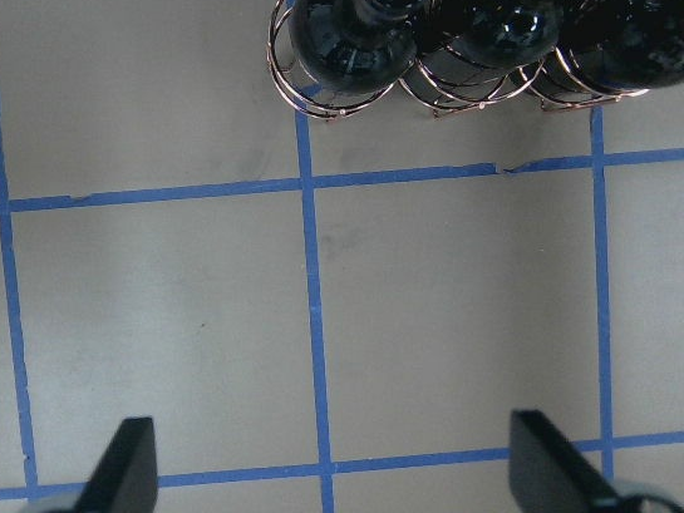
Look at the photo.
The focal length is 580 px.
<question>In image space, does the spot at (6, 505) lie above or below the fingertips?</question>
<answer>below</answer>
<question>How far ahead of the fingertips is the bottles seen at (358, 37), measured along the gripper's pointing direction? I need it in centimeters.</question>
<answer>12.7 centimeters</answer>
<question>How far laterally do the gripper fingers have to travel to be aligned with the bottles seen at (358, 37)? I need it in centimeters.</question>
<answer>right by 2.2 centimeters</answer>
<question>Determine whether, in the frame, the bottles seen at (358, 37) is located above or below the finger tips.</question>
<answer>above</answer>
